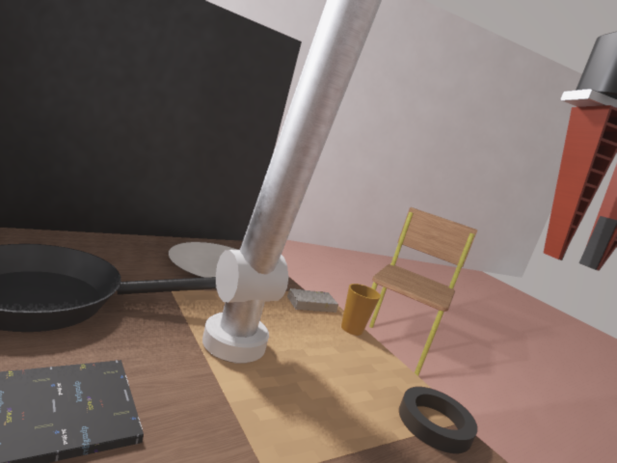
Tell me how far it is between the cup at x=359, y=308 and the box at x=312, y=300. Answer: 0.118 metres
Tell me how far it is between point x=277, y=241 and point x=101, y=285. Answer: 0.348 metres
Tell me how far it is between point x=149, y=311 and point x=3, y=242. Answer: 0.350 metres
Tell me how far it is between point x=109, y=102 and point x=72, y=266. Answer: 0.369 metres
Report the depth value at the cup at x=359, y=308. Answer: 0.822 metres
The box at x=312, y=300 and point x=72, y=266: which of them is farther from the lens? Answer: The box at x=312, y=300
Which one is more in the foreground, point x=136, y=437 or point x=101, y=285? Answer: Point x=136, y=437
